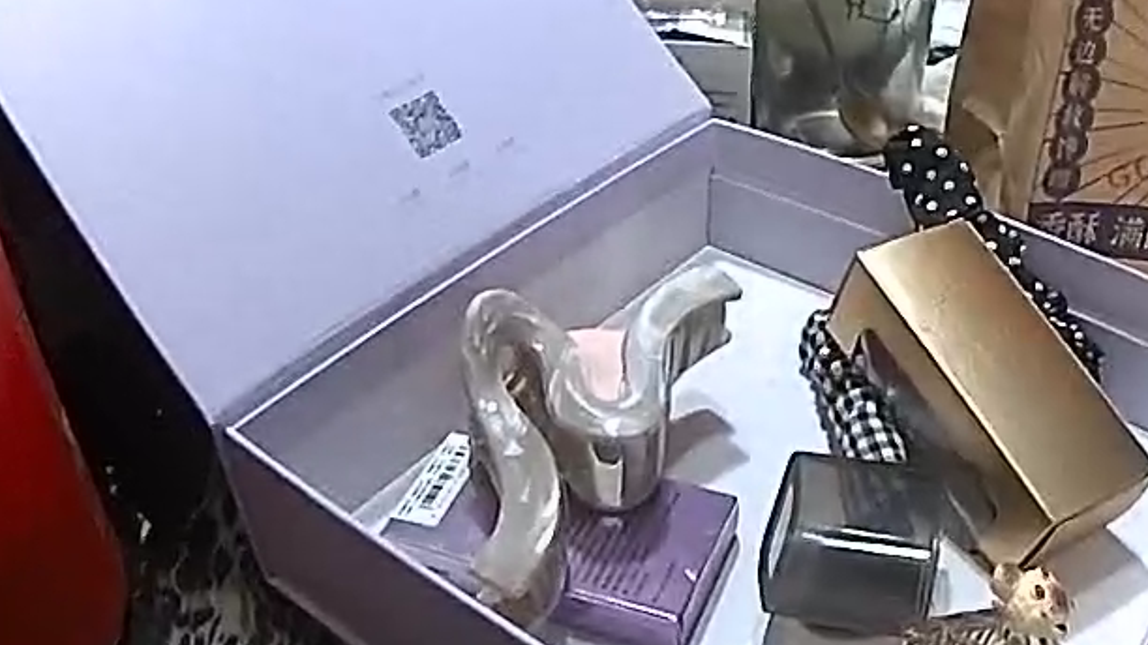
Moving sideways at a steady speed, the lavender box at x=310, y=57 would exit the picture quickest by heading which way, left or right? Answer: left
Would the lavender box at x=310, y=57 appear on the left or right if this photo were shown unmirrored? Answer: left
